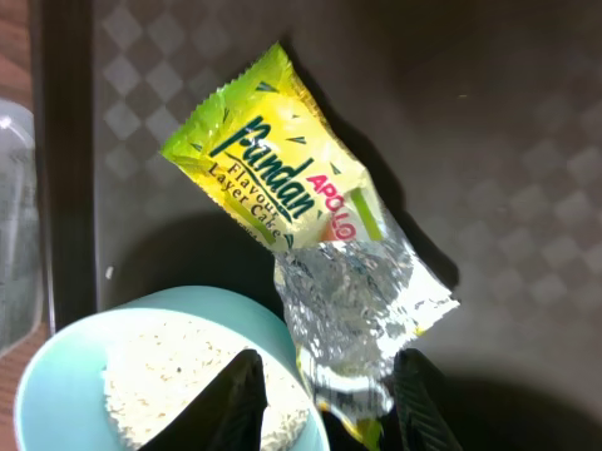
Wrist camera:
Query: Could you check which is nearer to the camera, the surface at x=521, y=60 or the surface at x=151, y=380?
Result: The surface at x=521, y=60.
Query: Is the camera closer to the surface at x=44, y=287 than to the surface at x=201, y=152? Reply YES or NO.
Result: NO.
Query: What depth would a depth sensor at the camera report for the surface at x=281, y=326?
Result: About 168mm.
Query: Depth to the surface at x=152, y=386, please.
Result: About 186mm.
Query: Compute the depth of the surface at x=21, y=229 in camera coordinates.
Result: About 164mm.
